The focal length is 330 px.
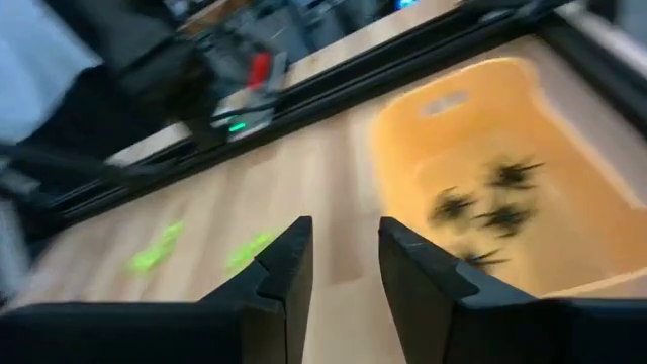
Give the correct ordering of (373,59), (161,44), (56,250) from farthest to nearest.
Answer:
(56,250)
(373,59)
(161,44)

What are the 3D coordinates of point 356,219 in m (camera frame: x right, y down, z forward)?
(0.028, 0.032, 0.260)

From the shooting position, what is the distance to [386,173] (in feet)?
0.667

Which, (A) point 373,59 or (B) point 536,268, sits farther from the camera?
(A) point 373,59

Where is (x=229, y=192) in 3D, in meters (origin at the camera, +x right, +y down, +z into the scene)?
(-0.104, 0.015, 0.374)

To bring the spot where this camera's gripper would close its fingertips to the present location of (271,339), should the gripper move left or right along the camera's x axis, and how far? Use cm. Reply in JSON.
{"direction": "left", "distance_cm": 1.8}

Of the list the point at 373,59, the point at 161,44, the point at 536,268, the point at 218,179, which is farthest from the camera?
the point at 218,179

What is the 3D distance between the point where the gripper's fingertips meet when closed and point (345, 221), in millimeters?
156

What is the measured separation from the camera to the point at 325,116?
37.4 centimetres

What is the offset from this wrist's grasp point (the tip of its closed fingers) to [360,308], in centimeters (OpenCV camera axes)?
(1.5, 6.5, 10.2)

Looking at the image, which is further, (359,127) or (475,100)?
(359,127)

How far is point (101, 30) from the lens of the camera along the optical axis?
33.8 cm

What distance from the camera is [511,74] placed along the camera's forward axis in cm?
20.7

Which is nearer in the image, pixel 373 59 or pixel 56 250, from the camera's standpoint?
pixel 373 59

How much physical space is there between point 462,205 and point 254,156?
0.257 metres

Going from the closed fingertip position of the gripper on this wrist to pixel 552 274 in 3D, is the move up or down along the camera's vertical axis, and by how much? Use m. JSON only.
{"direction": "down", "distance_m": 0.031}

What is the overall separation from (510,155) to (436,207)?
0.061 m

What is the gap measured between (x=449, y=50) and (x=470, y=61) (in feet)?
0.075

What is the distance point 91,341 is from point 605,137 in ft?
0.880

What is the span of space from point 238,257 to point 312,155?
125mm

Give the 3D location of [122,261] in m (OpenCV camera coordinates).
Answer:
(-0.238, 0.098, 0.391)

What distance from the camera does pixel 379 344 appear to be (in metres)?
0.191

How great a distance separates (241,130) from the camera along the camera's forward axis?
1.334ft

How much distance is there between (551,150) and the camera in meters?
0.195

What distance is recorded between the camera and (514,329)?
0.044 meters

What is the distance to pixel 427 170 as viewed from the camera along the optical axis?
24.9cm

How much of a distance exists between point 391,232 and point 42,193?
648mm
